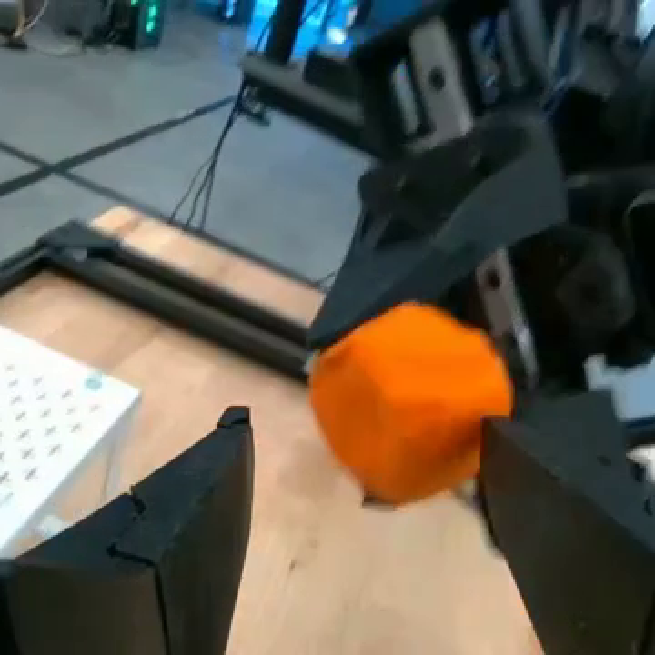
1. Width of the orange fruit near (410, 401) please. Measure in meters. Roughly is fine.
0.04 m
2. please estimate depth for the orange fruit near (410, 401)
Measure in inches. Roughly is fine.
4 in
